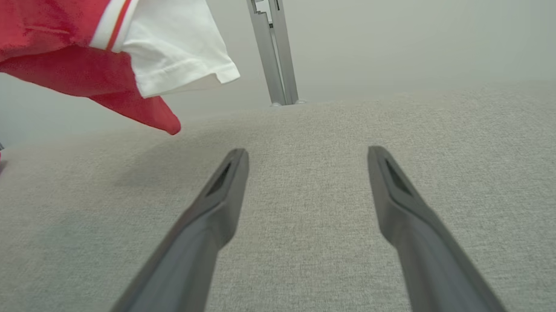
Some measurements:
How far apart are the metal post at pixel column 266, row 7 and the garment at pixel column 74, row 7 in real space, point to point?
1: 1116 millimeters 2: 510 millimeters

2: 510 millimeters

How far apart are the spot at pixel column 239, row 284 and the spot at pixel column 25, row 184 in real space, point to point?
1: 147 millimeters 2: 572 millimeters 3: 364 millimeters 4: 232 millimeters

3: 364 millimeters

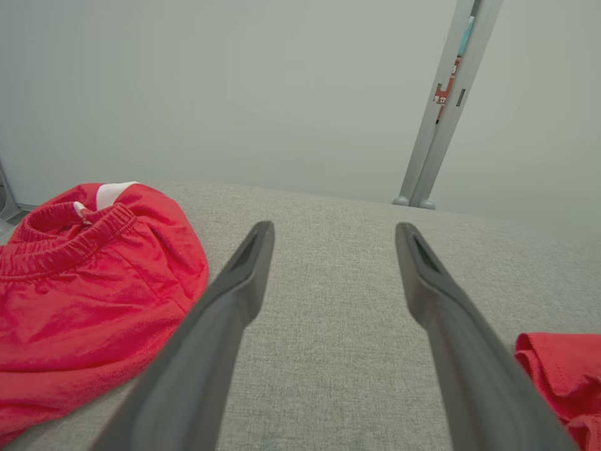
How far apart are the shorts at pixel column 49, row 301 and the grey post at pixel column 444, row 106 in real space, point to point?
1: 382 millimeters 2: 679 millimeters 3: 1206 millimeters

2: 679 millimeters

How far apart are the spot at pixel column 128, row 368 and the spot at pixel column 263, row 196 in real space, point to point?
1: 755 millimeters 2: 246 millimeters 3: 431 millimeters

2: 246 millimeters

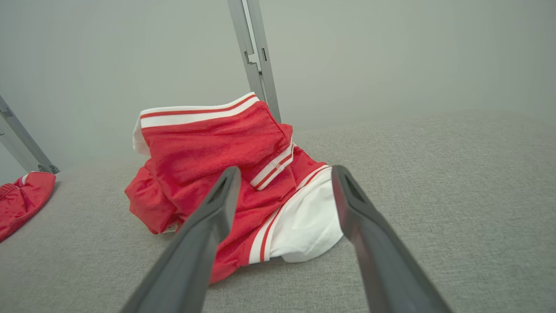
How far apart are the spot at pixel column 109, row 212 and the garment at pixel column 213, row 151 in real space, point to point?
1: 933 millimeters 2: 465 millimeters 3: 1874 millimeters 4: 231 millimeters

4: 231 millimeters

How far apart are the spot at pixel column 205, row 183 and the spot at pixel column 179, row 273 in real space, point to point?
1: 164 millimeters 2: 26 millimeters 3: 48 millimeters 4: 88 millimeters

1: 164 millimeters

